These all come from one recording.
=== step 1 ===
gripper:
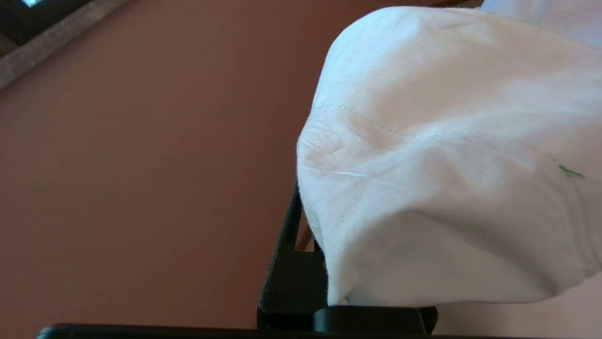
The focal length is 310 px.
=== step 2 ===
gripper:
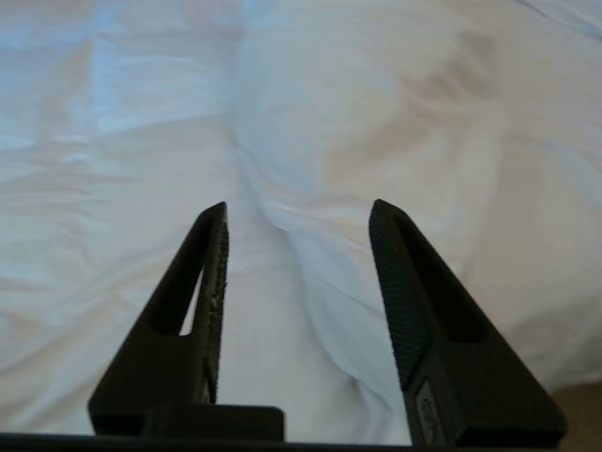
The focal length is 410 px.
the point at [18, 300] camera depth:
33 centimeters
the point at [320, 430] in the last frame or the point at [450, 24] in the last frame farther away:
the point at [450, 24] in the last frame
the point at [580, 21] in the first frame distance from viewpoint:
45 centimeters
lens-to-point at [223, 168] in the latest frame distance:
46 centimeters
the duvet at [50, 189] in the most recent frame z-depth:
42 centimeters
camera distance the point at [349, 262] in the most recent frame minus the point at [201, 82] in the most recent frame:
-25 centimeters
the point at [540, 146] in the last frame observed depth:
58 centimeters
